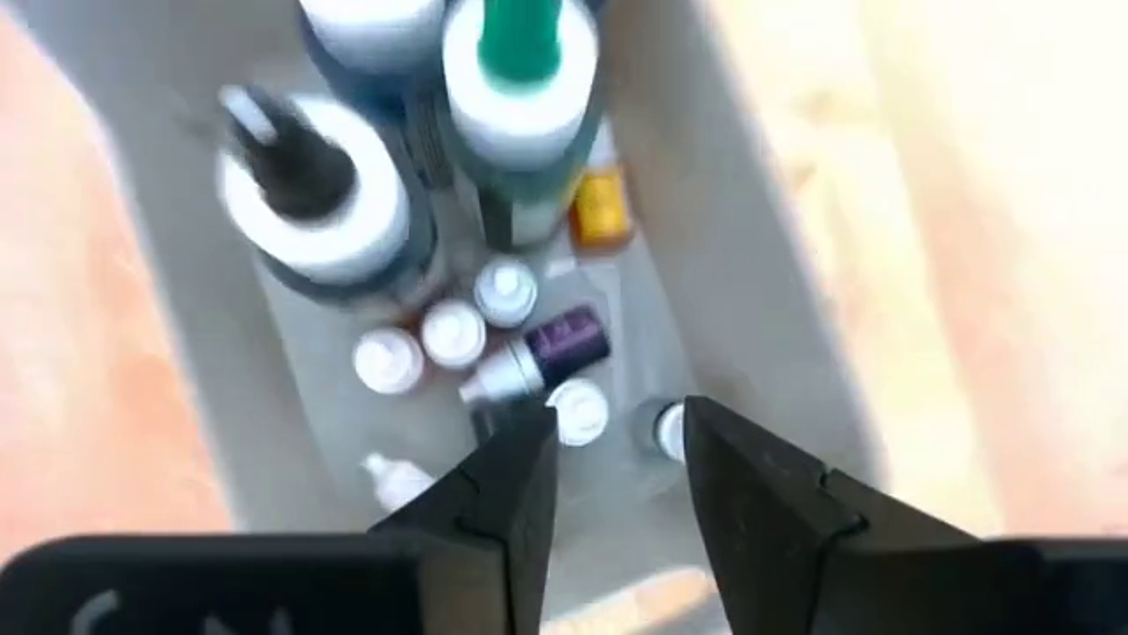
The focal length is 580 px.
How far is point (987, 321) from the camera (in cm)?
21.5
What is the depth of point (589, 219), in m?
0.185
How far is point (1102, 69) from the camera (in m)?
0.232
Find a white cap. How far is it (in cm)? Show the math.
Pixel: (577, 399)
Opposite edges: (569, 382), (591, 441)
Span in pixels = sqrt((591 - 569)**2 + (441 - 382)**2) = 63 px
Real span ~ 1.9 cm
Depth = focal length * real span / span in pixels = 580 * 1.9 / 63 = 17.5 cm
